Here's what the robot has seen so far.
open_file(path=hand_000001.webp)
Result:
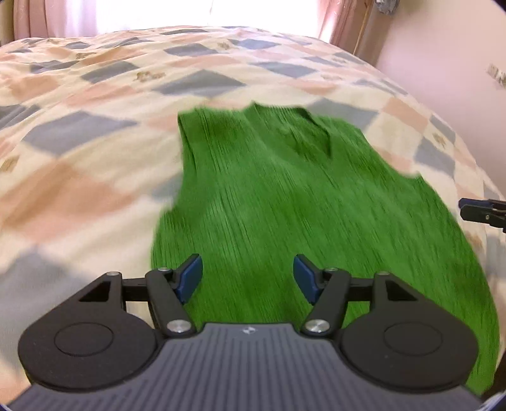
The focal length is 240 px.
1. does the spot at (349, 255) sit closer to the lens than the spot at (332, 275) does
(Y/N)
N.
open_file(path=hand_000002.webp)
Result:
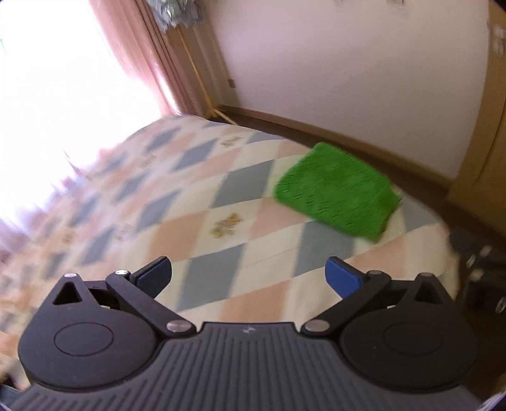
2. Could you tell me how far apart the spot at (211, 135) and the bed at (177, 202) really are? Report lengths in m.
Somewhere around 0.37 meters.
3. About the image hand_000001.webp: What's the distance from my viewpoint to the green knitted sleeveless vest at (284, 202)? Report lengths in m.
0.24 meters, roughly.
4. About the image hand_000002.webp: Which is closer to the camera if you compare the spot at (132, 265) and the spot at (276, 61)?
The spot at (132, 265) is closer to the camera.
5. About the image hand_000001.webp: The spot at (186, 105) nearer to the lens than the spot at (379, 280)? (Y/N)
N.
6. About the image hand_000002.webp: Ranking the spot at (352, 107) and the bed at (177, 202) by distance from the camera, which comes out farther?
The spot at (352, 107) is the farther one.
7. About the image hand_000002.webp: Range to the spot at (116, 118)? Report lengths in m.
Estimated at 1.60 meters.
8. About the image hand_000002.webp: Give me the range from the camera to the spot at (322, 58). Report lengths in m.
Depth: 1.20 meters.
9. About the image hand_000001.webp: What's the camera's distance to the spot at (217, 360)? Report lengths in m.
Roughly 0.05 meters.
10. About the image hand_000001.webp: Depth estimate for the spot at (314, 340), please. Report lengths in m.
Somewhere near 0.05 meters.
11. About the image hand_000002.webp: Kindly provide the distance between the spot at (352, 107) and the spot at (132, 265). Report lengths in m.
About 1.44 meters apart.
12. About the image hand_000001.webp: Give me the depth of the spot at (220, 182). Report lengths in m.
I'd say 0.25 meters.
